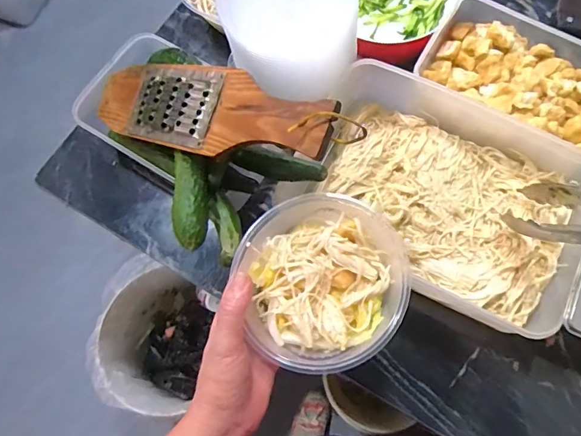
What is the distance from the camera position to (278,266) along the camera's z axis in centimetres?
38.5

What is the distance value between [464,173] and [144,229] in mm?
404

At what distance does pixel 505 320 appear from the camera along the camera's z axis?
0.45 m

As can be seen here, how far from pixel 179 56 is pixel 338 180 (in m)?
0.23

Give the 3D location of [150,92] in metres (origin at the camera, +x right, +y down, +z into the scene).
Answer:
(-0.143, -0.132, 0.484)

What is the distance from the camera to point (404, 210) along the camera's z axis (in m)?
0.50

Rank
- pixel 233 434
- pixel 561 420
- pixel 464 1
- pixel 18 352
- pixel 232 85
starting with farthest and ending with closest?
pixel 18 352 > pixel 464 1 > pixel 561 420 > pixel 232 85 > pixel 233 434

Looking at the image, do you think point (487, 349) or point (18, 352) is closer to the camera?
point (487, 349)

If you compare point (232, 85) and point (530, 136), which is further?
point (530, 136)

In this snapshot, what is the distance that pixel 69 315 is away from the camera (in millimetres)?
1476

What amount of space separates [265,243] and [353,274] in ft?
0.27

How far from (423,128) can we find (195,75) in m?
0.28

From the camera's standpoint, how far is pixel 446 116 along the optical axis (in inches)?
20.67

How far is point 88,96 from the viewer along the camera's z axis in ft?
1.84

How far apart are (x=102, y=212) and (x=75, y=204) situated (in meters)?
0.03

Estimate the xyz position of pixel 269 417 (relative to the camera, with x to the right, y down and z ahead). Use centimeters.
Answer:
(-4.9, 53.1, 120.5)

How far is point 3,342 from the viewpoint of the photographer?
1499mm

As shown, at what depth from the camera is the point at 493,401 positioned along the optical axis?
0.47 m

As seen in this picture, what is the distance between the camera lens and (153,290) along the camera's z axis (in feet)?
3.65

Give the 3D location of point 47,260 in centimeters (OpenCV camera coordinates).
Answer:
(-75.2, 13.0, 151.1)

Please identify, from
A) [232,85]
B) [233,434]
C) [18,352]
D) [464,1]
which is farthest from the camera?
[18,352]

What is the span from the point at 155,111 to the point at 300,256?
21.9 centimetres
